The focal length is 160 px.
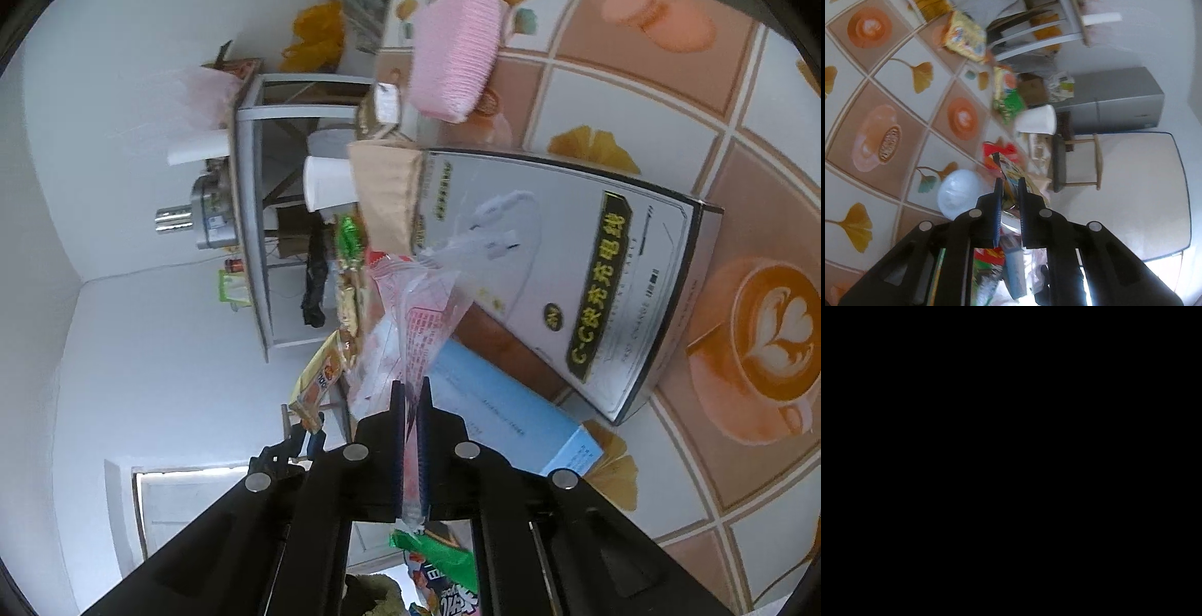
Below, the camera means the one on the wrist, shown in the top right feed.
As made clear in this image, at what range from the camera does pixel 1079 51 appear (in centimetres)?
160.2

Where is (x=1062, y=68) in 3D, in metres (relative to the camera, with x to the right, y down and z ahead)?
(0.675, -1.122, 1.888)

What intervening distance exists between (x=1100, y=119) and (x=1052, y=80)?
839 millimetres

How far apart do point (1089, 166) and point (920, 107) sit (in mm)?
1707

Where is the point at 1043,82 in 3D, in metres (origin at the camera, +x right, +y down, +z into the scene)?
(0.272, -0.628, 1.343)

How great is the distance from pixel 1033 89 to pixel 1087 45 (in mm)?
827

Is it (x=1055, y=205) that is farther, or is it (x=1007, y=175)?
(x=1055, y=205)

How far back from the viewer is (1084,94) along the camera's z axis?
166.2cm

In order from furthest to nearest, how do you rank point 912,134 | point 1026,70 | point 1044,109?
1. point 1026,70
2. point 1044,109
3. point 912,134

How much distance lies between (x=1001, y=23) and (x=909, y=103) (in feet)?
4.471

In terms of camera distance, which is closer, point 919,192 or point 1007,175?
point 1007,175

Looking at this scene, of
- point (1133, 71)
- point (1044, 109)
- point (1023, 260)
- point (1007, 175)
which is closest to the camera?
point (1007, 175)

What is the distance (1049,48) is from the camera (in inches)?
55.00

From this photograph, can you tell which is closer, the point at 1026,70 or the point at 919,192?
the point at 919,192

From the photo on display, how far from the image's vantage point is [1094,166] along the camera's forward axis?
156.1 cm

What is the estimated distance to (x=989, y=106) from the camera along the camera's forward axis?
0.297 meters

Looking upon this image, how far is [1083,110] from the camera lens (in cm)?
167.8

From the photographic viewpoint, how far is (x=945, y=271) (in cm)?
4.2

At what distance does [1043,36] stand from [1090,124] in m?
1.188

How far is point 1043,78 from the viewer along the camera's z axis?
1.305 m

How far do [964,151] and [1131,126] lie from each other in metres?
2.162

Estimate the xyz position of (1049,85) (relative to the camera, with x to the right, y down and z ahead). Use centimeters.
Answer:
(33.5, -62.4, 137.6)

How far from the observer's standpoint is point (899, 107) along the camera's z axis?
140 millimetres
